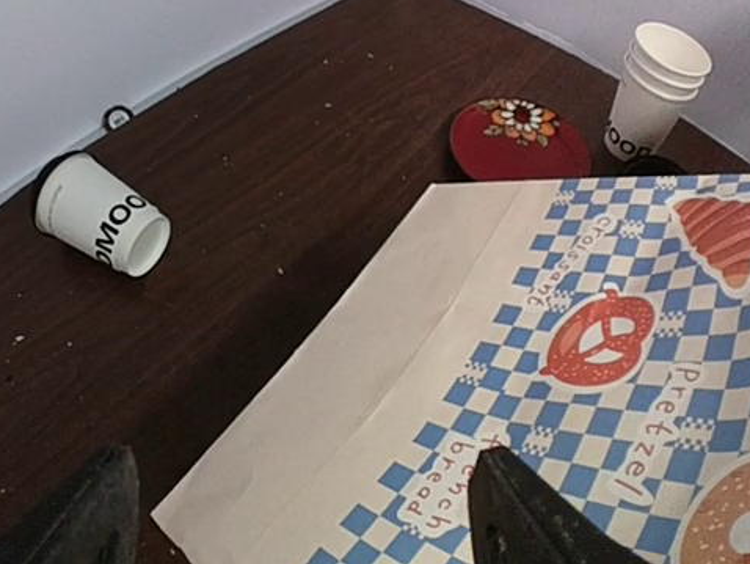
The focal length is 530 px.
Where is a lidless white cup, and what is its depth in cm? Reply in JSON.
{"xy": [102, 217], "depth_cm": 42.7}
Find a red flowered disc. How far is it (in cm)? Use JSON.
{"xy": [518, 134], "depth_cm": 54.5}
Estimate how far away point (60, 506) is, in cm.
6.7
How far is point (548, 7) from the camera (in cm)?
69.4
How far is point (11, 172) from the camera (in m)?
0.565
